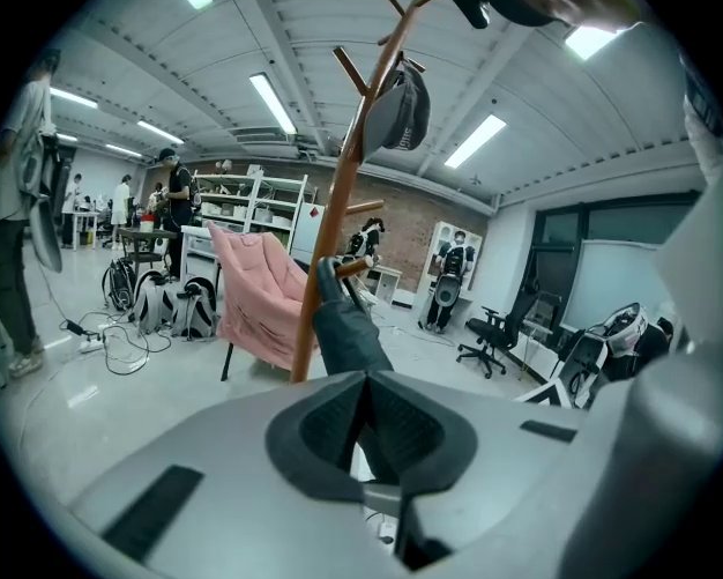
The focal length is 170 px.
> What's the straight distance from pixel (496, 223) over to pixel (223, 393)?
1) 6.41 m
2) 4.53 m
2)
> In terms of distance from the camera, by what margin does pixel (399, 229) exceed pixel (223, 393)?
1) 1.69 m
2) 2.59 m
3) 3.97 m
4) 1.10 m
2)
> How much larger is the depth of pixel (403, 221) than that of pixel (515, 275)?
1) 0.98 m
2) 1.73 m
1)
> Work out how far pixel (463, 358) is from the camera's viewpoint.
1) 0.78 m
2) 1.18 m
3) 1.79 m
3)
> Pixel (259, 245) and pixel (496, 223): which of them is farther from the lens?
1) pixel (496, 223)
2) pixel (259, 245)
1)
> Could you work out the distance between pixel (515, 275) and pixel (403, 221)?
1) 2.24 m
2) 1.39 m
1)
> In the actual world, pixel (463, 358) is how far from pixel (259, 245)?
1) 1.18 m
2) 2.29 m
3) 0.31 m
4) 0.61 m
2)
